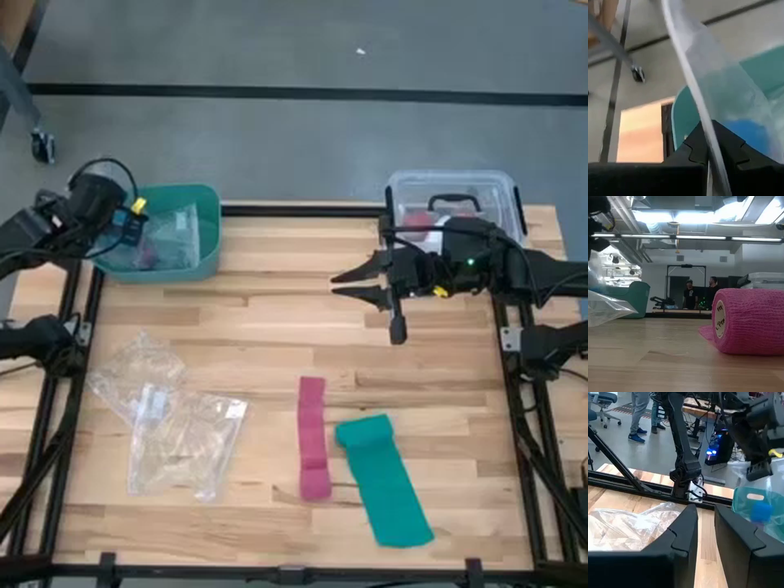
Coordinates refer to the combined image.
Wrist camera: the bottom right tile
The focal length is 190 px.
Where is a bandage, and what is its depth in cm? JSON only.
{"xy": [760, 513], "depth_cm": 60.9}
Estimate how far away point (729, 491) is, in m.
0.834
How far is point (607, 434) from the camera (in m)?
3.271
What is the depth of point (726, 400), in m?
0.457
